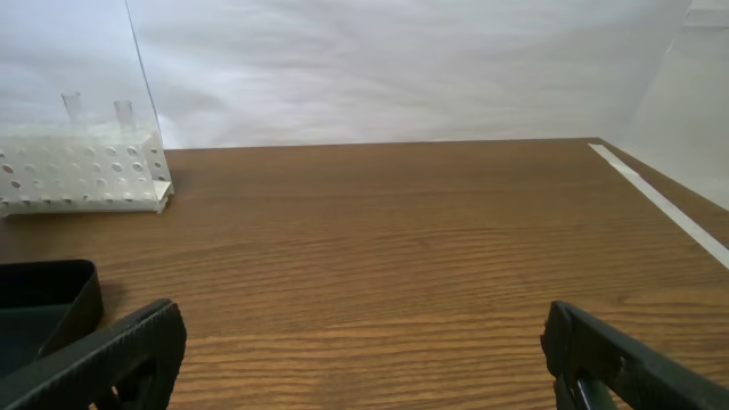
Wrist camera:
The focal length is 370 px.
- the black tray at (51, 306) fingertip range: 34.6 centimetres.
